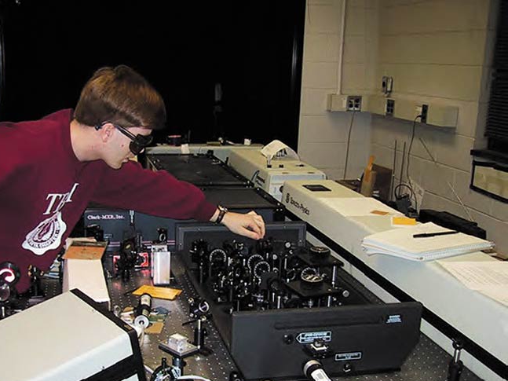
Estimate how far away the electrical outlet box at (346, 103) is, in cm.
466.0
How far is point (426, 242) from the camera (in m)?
1.767
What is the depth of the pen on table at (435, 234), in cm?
183.7
